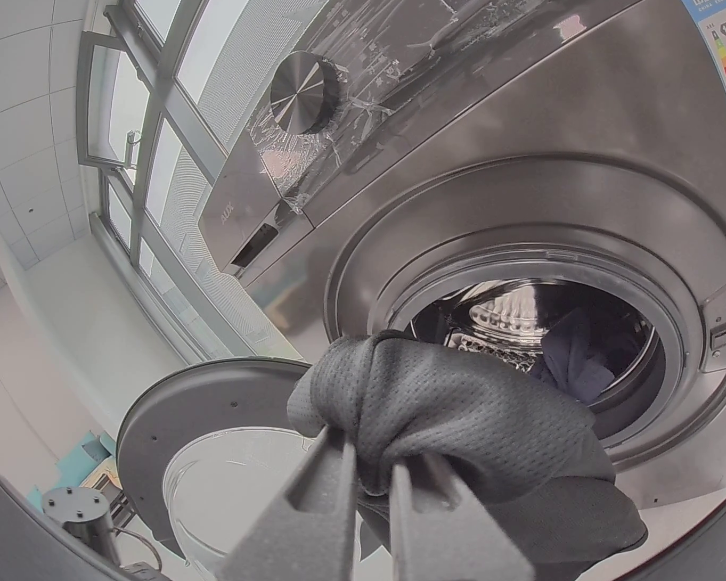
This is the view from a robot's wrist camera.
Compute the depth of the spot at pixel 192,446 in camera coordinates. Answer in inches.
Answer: 11.9 inches
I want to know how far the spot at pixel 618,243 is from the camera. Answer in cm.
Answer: 14.0 centimeters
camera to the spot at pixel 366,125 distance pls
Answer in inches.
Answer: 6.3 inches
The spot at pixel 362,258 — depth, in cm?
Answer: 25.2 centimeters
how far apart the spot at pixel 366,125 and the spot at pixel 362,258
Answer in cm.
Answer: 12.0 centimeters
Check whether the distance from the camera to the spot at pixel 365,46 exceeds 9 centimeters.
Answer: yes
